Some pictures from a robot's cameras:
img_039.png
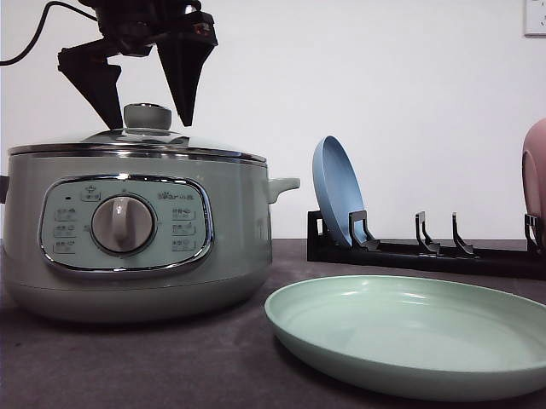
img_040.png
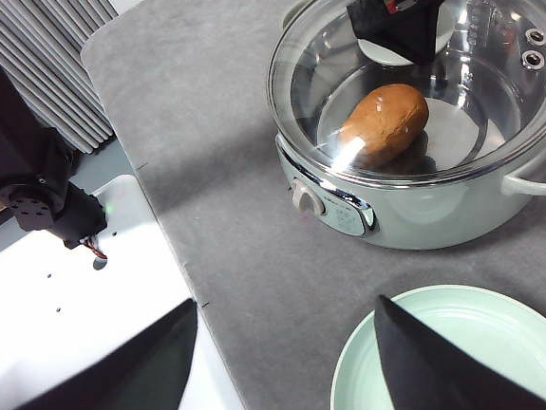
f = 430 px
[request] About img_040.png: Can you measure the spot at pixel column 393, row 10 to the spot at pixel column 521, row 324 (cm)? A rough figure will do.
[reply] roughly 27 cm
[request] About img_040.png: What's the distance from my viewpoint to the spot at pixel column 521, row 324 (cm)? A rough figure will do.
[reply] roughly 34 cm
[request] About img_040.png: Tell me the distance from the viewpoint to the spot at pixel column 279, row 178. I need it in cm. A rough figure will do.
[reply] roughly 50 cm
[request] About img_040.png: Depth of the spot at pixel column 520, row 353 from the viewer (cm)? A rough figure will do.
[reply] roughly 34 cm
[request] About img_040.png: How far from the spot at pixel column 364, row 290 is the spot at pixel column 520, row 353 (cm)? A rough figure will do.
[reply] roughly 14 cm
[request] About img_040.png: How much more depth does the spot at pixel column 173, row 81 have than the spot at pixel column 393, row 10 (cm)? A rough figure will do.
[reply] roughly 33 cm
